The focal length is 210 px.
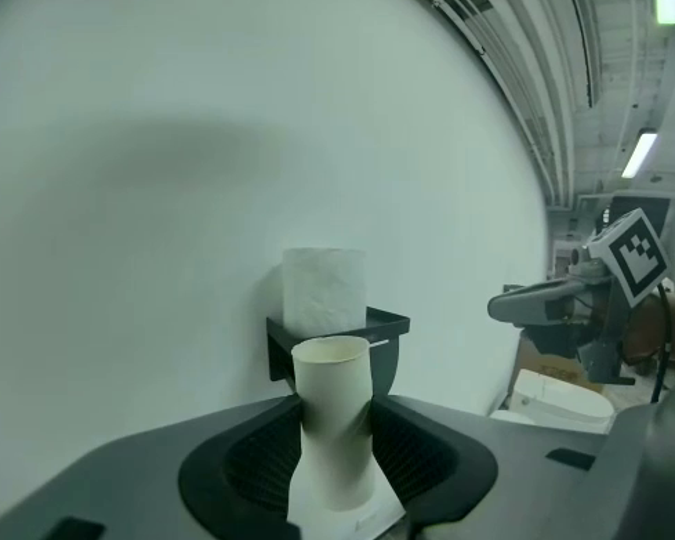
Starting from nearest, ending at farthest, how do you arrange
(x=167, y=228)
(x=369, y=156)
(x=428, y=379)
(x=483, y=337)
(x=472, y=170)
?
(x=167, y=228) < (x=369, y=156) < (x=428, y=379) < (x=472, y=170) < (x=483, y=337)

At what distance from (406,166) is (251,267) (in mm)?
377

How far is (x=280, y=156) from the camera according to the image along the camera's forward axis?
27.1 centimetres

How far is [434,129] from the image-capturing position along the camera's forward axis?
0.501m

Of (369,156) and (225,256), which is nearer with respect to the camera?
(225,256)

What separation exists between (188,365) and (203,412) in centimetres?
6.9

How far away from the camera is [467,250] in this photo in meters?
0.603

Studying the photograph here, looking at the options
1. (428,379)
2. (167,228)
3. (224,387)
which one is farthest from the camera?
(428,379)

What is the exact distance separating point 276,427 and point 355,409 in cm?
3.6

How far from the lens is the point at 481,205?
2.260 feet

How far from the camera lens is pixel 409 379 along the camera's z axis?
16.99 inches

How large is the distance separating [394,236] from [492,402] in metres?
1.497

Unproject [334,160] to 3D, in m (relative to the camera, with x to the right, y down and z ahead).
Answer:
(-0.004, -0.175, 0.320)

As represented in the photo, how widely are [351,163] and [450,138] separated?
452 millimetres

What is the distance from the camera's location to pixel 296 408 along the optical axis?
0.080 m

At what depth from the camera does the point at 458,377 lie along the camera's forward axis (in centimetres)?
61.8

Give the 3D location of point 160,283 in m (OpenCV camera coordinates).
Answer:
(-0.194, 0.009, 0.189)

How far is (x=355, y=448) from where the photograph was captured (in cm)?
7.9

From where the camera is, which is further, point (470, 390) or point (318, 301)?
point (470, 390)

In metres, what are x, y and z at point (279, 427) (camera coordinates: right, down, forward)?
(-0.023, 0.061, 0.066)

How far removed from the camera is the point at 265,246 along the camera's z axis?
259 millimetres

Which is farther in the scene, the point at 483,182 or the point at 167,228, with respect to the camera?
the point at 483,182

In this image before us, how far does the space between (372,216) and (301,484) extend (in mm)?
510
